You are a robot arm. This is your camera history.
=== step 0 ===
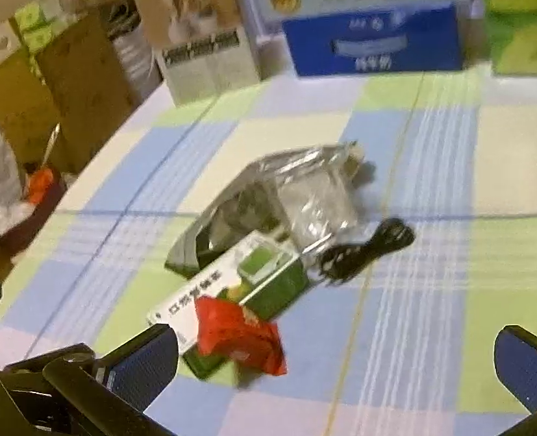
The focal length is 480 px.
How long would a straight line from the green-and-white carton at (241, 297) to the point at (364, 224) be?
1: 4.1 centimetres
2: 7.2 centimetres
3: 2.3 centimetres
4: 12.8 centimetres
4
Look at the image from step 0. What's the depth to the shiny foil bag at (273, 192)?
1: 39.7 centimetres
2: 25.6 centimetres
1
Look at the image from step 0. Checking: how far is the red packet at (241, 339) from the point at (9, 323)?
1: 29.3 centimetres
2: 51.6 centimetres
1
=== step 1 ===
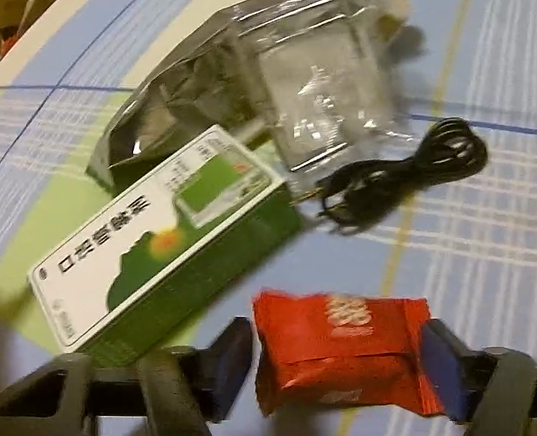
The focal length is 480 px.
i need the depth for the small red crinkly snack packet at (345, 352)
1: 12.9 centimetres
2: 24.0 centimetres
1
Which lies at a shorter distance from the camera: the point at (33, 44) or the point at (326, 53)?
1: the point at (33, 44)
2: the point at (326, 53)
2
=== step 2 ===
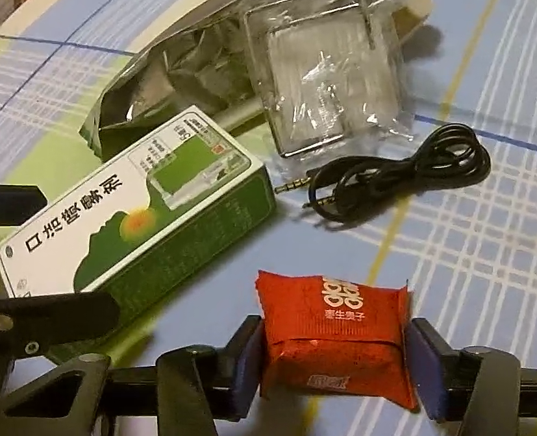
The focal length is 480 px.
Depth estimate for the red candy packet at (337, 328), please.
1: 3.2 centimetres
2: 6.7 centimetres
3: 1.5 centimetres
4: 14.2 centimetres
4
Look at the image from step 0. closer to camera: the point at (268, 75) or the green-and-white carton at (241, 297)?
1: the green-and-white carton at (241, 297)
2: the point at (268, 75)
1
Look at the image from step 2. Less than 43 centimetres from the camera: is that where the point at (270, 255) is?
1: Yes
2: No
1
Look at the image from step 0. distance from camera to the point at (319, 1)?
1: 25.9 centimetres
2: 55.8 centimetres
2
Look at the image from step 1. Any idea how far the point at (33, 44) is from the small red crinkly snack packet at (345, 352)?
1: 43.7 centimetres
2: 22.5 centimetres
1
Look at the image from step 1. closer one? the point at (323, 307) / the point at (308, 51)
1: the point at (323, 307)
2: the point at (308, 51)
1
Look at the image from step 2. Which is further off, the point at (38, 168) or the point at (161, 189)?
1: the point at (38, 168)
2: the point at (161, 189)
1
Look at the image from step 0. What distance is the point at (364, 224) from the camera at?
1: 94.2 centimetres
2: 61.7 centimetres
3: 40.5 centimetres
3
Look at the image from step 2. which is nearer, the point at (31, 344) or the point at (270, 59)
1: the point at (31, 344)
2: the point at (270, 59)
1
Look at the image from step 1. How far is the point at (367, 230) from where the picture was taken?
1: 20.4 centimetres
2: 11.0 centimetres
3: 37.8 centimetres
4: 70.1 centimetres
1
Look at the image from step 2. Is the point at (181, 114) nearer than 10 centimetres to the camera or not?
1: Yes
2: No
2
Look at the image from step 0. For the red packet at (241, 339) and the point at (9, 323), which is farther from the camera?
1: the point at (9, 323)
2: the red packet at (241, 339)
1
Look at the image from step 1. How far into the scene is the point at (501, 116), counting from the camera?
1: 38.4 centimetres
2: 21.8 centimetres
2
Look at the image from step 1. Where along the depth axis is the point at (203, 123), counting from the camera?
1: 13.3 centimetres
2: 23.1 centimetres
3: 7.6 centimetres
2
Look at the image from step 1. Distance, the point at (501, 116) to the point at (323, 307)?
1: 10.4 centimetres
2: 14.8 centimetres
2
